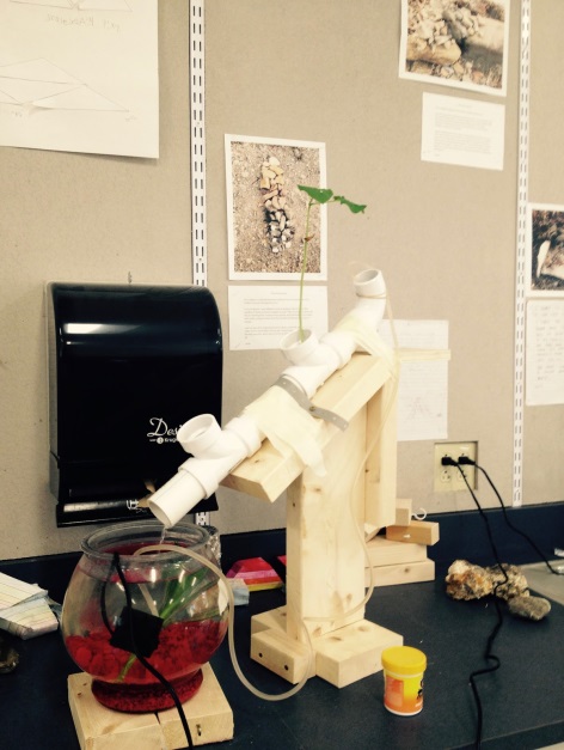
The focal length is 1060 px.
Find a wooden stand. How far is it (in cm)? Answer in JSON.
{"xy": [329, 531], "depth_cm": 160.7}
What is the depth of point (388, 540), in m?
1.994
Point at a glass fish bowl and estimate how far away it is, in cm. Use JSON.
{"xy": [145, 614], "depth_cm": 139.6}
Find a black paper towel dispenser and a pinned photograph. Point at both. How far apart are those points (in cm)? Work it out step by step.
Black paper towel dispenser: at (126, 392), depth ≈ 168.4 cm
Pinned photograph: at (274, 208), depth ≈ 199.9 cm
Offset across the image ≈ 41.3 cm
Depth offset = 199.9 − 168.4 = 31.5 cm
Straight-line distance = √(offset across the image² + depth offset²) = √(41.3² + 31.5²) = 51.9 cm
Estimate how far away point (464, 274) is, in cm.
220.6
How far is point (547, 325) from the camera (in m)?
2.301
